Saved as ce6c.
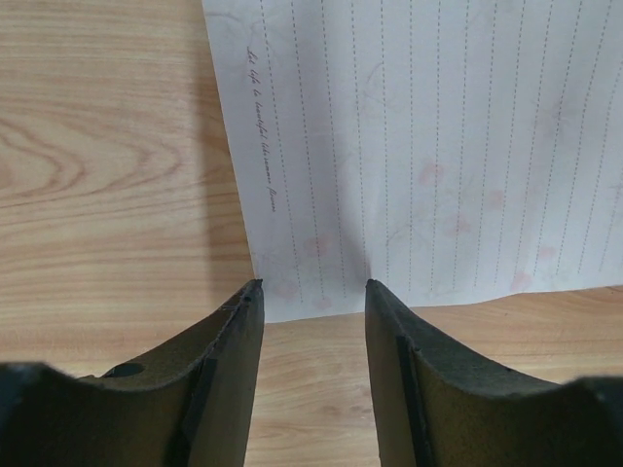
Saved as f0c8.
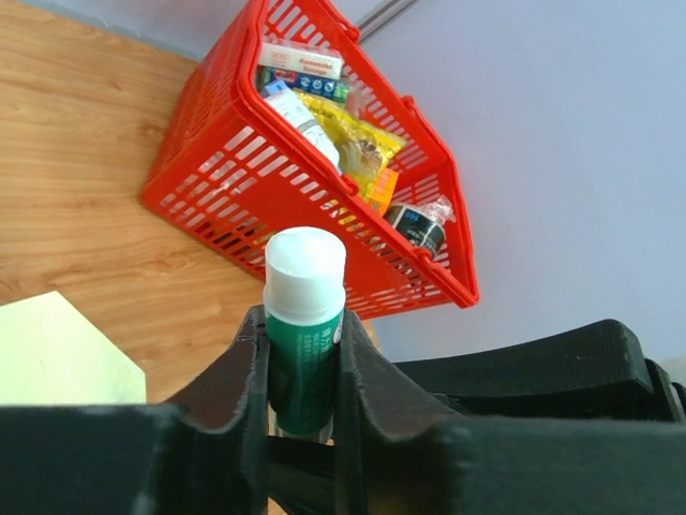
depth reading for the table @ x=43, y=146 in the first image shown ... 4.9 inches
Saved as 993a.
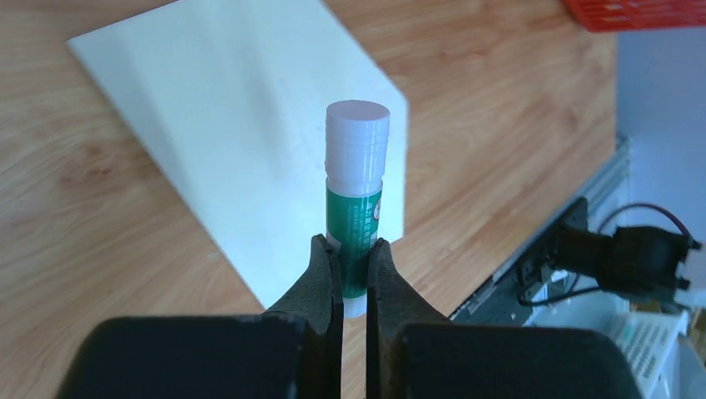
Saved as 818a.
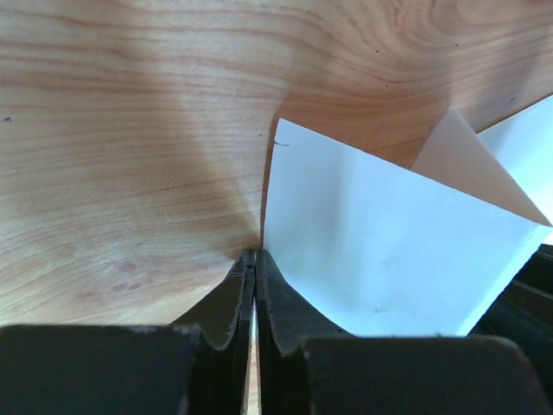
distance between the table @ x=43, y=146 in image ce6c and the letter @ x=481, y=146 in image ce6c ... 5.2 inches
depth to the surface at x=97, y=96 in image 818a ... 3.5 inches
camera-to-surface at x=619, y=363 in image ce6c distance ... 7.3 inches
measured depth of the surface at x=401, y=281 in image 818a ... 4.7 inches
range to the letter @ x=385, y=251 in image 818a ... 4.6 inches
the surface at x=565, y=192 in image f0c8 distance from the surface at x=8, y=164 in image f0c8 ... 29.7 inches
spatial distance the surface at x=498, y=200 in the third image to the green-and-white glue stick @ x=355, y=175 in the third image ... 13.8 inches
